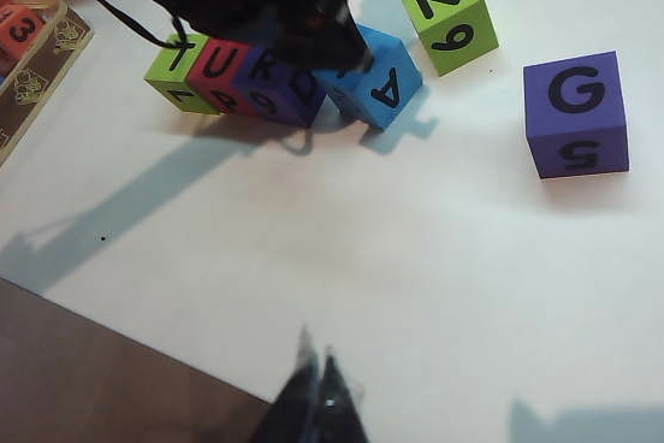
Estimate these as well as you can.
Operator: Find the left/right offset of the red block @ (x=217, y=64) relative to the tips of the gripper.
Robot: 12.4 cm left.
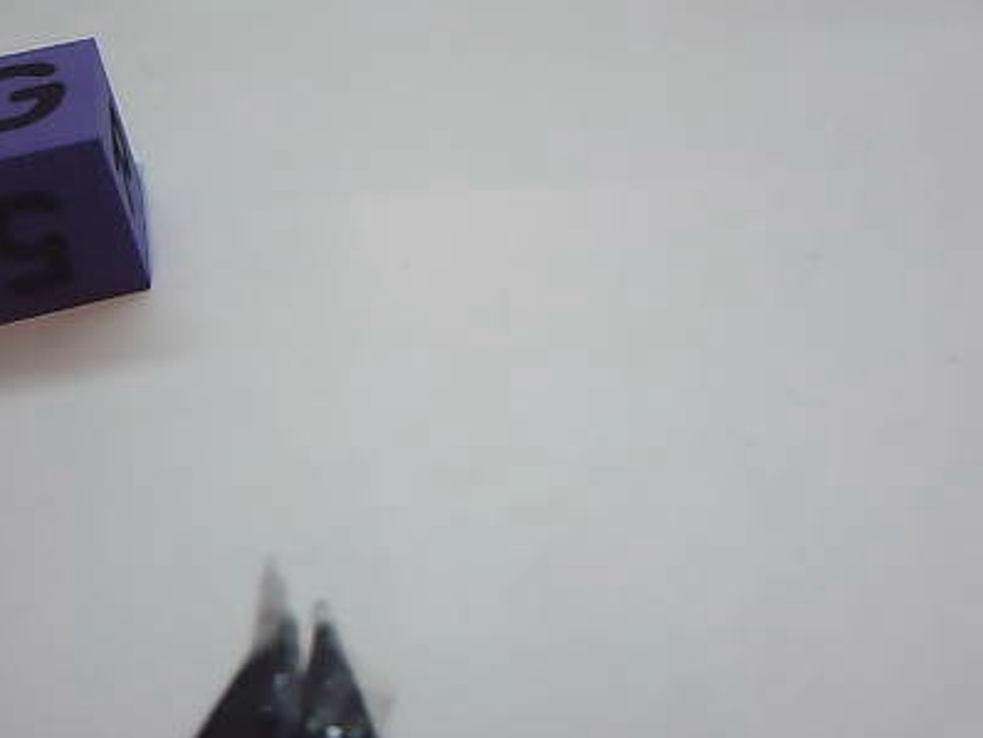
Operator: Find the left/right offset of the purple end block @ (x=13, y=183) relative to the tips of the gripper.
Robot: 8.9 cm left.
